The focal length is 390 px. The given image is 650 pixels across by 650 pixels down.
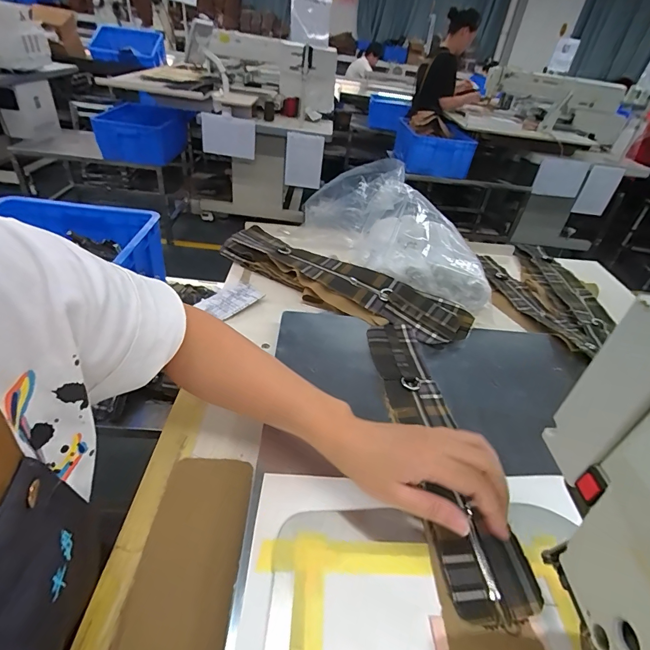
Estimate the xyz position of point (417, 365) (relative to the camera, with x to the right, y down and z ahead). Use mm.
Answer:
(124, 54, 516)

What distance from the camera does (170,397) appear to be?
2.465ft

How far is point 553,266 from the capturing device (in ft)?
2.631

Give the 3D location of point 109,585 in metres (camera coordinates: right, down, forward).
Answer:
(-0.171, 0.207, 0.315)

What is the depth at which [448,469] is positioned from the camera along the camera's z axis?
30.8 cm

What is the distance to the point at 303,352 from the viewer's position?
511 mm

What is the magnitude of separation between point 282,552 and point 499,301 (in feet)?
1.891

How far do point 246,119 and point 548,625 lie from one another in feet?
7.310

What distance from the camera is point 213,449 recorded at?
1.384 feet

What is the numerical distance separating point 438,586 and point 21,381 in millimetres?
341

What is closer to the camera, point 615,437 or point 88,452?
point 615,437

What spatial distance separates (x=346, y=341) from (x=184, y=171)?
253.3cm

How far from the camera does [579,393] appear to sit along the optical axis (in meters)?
0.259

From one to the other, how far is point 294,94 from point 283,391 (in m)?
2.289

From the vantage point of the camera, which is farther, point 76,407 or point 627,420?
point 76,407

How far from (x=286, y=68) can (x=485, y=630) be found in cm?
261.7

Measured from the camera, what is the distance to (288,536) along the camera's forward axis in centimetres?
33.0

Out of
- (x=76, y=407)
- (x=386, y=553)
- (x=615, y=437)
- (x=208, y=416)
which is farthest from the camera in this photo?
(x=208, y=416)

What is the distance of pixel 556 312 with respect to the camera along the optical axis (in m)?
0.680

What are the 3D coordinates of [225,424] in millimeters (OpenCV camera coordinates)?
(-111, 111, 438)

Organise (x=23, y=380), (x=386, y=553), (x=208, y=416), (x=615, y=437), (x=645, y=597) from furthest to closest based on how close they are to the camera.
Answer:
1. (x=208, y=416)
2. (x=386, y=553)
3. (x=23, y=380)
4. (x=615, y=437)
5. (x=645, y=597)

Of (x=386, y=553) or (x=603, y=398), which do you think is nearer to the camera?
(x=603, y=398)

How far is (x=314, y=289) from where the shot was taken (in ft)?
2.090
